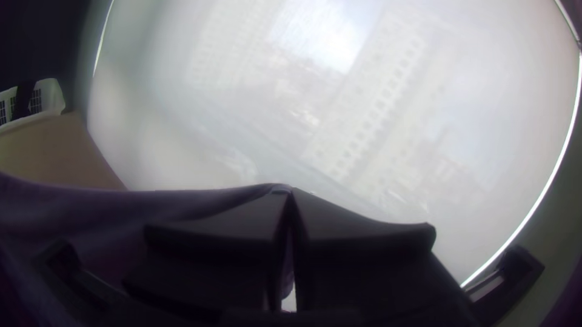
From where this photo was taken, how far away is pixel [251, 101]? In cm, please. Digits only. 49.5
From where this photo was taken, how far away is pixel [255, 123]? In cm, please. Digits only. 50.7
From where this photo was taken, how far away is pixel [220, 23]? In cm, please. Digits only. 46.5
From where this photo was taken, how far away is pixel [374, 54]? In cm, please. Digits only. 37.9
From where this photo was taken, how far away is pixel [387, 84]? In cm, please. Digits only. 38.6
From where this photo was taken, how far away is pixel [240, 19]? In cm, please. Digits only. 44.6
